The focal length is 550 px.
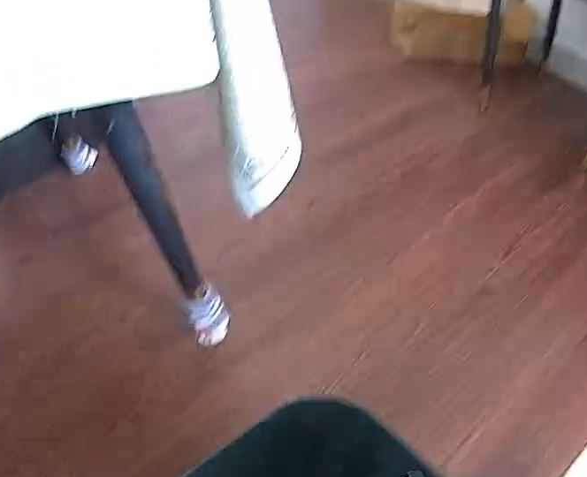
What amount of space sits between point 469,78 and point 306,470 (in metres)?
1.276

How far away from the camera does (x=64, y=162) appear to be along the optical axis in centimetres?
107.5

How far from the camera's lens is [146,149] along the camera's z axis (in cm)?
55.5

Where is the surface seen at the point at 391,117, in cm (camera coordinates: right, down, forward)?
(22.6, -28.3, 122.7)

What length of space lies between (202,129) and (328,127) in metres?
0.276

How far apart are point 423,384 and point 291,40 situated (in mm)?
1183

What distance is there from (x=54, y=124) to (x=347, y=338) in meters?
0.714

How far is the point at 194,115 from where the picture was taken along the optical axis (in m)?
1.227

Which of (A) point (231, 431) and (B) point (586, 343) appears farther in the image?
(B) point (586, 343)

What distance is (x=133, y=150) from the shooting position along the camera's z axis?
1.776ft

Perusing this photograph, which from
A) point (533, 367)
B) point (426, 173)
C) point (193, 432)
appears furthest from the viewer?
point (426, 173)

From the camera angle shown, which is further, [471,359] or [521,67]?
[521,67]

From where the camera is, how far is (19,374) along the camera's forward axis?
70.8cm

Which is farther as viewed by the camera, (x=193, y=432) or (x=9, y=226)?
(x=9, y=226)

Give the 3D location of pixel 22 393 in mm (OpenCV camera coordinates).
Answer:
(-388, 212, 684)

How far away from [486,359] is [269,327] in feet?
1.065

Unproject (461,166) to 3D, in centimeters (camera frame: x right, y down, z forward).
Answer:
(35.1, -15.9, 109.6)

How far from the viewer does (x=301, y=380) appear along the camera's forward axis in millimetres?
716

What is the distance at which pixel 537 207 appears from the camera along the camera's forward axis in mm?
1013

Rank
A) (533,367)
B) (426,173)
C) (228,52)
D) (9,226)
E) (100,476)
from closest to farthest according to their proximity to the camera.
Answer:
(228,52), (100,476), (533,367), (9,226), (426,173)

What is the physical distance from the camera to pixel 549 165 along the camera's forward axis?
1.126 metres

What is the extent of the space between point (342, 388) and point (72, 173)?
722 millimetres

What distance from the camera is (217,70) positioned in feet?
1.336
